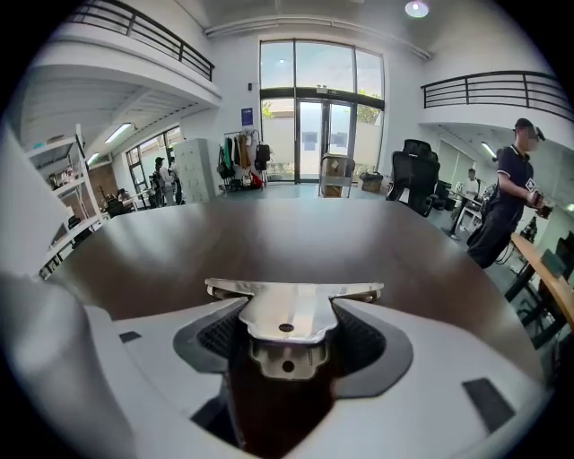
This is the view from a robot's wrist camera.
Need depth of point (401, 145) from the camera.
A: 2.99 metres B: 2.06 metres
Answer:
A
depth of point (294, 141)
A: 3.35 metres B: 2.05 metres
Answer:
A
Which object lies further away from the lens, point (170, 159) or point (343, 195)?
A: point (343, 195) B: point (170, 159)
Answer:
B
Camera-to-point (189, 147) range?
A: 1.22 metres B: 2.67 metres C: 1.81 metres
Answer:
B
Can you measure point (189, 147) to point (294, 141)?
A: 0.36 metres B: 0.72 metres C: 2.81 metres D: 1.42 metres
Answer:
C
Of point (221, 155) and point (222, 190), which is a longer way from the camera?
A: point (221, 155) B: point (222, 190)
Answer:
B
